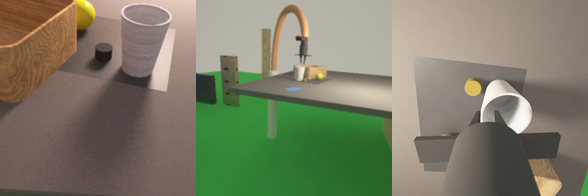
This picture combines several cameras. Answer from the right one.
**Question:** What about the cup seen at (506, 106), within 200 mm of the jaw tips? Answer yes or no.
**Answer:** Yes.

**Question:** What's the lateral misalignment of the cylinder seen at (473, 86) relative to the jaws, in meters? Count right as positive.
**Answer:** -0.025

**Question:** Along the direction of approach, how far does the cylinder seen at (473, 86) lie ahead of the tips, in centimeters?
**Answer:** 9.6

